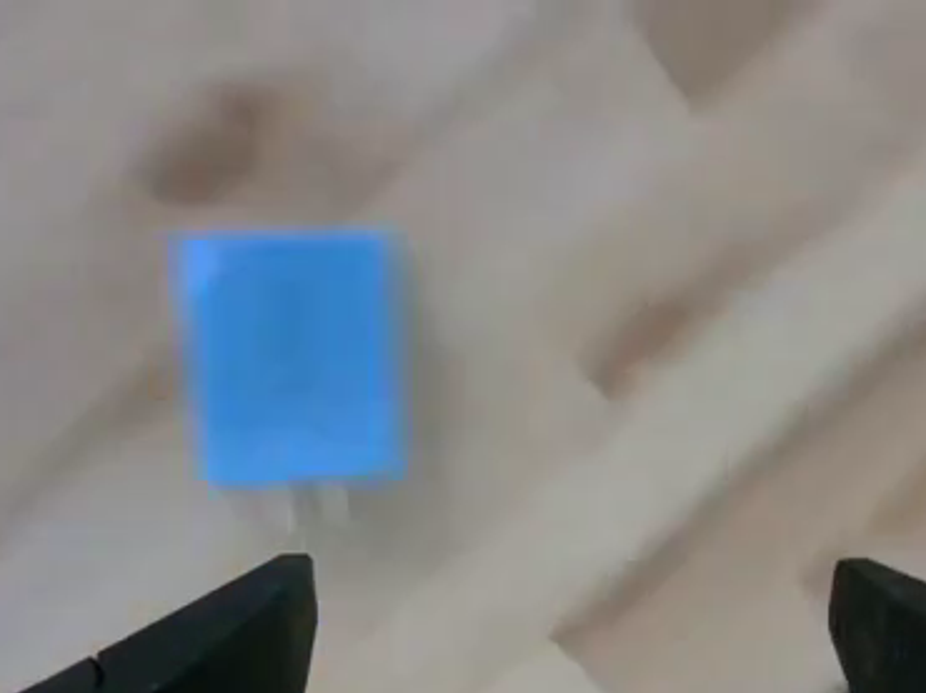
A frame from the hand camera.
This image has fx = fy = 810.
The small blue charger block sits 17.4 cm from the camera.
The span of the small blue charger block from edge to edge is 4.6 cm.
